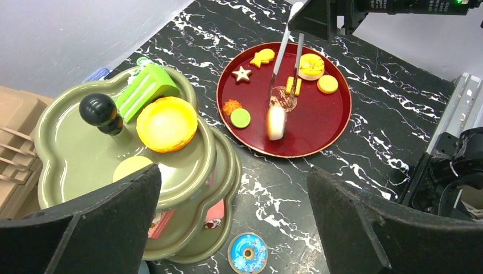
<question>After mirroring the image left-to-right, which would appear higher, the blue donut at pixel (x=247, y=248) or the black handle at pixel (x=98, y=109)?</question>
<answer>The black handle</answer>
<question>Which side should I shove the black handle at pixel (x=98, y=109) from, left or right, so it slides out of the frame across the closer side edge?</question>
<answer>Right</answer>
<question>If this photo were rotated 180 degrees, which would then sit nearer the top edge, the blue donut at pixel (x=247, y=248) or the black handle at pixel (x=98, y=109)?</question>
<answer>The blue donut</answer>
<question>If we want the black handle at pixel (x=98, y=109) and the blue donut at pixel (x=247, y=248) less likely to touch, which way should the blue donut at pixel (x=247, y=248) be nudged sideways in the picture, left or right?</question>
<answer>Right</answer>
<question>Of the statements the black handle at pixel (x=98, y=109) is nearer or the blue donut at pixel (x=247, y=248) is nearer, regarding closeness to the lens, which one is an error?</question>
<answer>The blue donut is nearer</answer>
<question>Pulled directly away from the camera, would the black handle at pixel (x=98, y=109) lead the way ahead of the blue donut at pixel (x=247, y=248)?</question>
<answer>No</answer>
